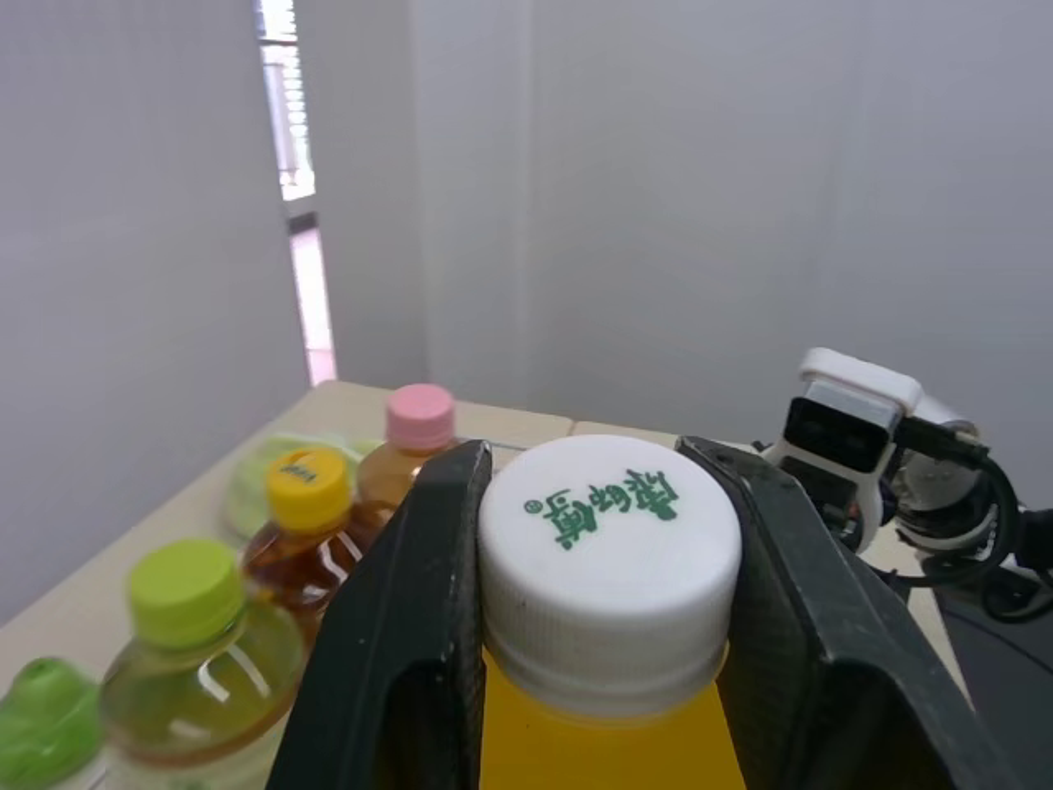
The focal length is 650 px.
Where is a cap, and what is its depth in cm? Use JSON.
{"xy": [612, 539], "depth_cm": 7.3}
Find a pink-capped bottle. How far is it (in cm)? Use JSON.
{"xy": [418, 407], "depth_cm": 28.4}
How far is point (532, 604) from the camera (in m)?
0.068
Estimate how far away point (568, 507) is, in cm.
7.7
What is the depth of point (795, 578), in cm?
6.3
